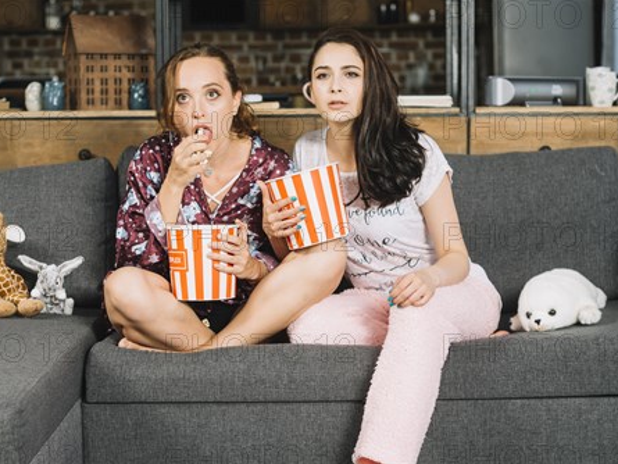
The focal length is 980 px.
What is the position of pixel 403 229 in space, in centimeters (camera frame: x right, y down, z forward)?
(21, 0, 221)

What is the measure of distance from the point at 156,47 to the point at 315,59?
0.87 meters

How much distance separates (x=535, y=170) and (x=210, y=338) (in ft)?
3.27

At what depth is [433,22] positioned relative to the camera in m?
5.88

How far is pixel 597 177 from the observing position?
253 cm

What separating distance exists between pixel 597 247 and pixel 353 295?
0.71m

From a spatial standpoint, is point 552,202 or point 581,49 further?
point 581,49

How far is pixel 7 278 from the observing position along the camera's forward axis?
2344 millimetres

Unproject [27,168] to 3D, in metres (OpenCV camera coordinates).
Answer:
(-0.74, -0.17, 2.58)

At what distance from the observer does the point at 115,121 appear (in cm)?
284

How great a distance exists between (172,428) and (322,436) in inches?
11.8

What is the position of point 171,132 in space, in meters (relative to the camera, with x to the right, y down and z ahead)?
(-0.32, -0.23, 2.27)

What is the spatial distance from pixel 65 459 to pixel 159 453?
7.4 inches

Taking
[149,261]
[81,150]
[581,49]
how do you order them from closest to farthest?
[149,261] < [81,150] < [581,49]

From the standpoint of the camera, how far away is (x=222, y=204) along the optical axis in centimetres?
224

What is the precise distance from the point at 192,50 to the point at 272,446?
895 millimetres

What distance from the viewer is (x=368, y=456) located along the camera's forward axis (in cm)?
175

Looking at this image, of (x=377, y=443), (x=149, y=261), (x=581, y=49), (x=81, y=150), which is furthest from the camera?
(x=581, y=49)

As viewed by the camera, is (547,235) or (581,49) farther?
(581,49)

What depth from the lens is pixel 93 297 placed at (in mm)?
2482

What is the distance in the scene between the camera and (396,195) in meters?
2.18

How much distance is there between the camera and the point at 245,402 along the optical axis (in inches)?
77.3

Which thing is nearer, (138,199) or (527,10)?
(138,199)
